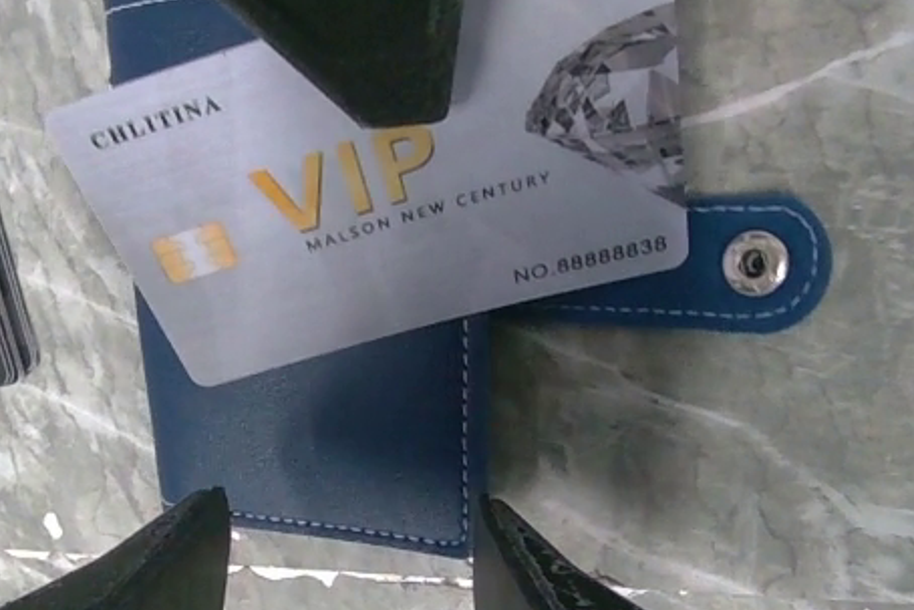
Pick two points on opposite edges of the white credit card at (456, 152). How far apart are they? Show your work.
True span ~ 8.4 cm
Edges: (123, 257), (675, 84)
Span in the image = sqrt((675 - 123)**2 + (257 - 84)**2) = 578 px
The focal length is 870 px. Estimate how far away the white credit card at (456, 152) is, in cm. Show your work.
Distance = focal length * true span / span in the image = 870 * 8.4 / 578 = 12.6 cm
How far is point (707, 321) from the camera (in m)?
0.142
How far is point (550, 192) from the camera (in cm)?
13.3
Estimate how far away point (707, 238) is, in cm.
13.9
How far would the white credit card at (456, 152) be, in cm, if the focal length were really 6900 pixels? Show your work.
Distance = focal length * true span / span in the image = 6900 * 8.4 / 578 = 100.3 cm
